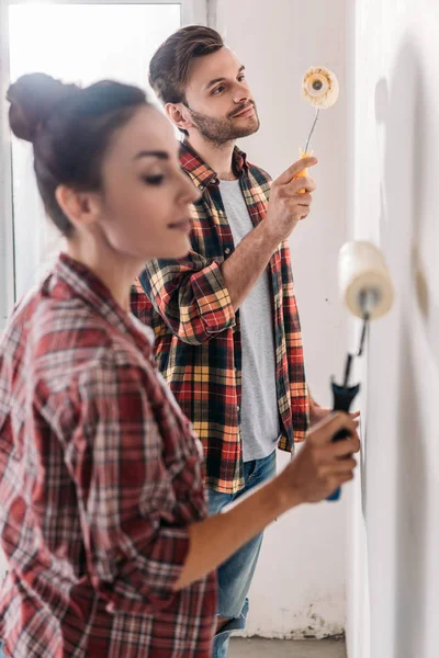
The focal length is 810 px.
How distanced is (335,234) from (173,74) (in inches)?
33.6

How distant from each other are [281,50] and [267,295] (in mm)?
970

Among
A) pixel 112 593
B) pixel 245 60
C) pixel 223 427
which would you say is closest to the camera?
pixel 112 593

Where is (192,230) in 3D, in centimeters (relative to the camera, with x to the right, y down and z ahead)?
(-6, -20, 166)

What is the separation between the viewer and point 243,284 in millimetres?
1549

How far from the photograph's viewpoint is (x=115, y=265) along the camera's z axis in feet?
3.07

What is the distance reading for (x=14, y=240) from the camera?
269 centimetres

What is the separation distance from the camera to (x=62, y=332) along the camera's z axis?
821 mm

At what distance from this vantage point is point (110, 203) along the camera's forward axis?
0.89 m

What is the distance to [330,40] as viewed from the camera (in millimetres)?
2371

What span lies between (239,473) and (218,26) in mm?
1396

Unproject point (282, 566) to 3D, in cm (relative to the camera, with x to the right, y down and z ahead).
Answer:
(20, 75, 255)

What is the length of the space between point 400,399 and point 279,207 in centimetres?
56

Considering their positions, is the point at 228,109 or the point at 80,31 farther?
the point at 80,31

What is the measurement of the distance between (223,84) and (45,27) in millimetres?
1103

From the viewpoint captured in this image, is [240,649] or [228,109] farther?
[240,649]

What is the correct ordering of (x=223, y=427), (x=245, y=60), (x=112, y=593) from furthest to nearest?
(x=245, y=60), (x=223, y=427), (x=112, y=593)

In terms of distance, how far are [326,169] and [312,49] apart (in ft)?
1.15

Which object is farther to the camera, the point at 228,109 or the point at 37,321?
the point at 228,109

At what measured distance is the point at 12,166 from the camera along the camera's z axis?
265 centimetres

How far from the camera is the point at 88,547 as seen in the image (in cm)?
82

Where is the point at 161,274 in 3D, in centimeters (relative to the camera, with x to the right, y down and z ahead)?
(-11, -11, 160)

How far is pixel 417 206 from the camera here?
0.87 meters
